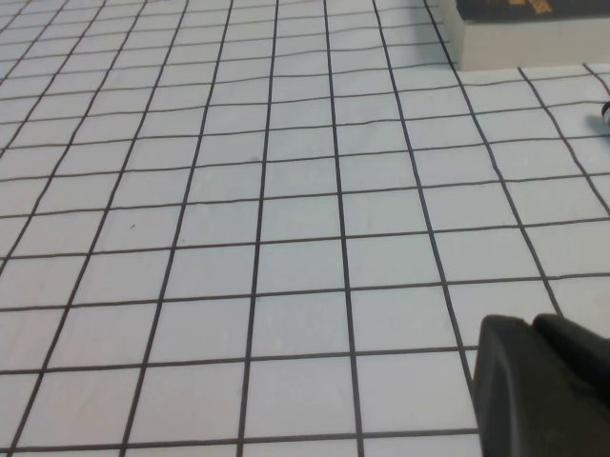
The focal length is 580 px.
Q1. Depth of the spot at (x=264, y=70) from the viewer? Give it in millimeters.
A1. 513 mm.

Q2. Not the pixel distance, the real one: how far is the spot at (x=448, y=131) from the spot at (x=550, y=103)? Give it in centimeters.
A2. 7.9 cm.

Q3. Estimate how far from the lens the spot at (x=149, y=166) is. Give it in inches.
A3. 16.6 in.

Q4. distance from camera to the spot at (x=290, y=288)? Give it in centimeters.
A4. 31.3 cm.

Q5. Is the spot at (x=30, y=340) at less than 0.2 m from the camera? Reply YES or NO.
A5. NO.

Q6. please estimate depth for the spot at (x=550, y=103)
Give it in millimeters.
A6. 417 mm.

